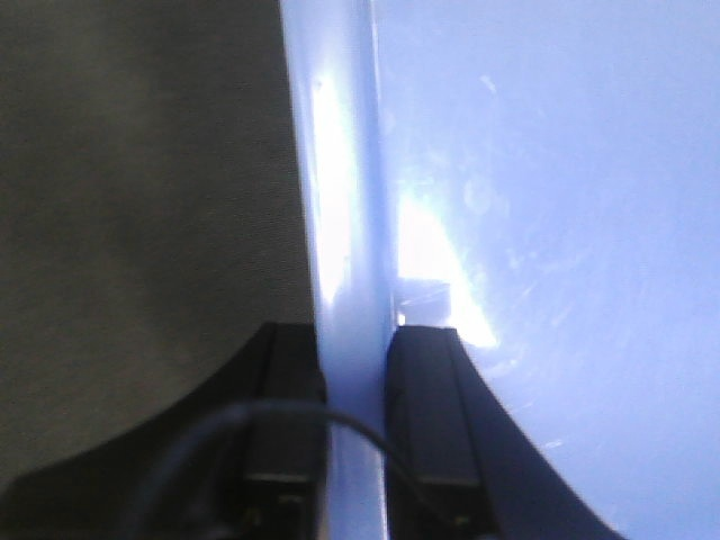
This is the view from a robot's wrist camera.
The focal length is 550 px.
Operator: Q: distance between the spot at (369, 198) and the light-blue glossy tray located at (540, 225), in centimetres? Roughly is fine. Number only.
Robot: 5
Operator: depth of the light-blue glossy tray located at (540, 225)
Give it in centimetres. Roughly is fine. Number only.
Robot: 15
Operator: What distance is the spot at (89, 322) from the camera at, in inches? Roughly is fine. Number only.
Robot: 11
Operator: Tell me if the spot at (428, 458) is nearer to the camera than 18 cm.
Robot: Yes
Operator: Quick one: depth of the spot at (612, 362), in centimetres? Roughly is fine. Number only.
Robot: 15
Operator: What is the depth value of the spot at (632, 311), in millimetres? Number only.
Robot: 151
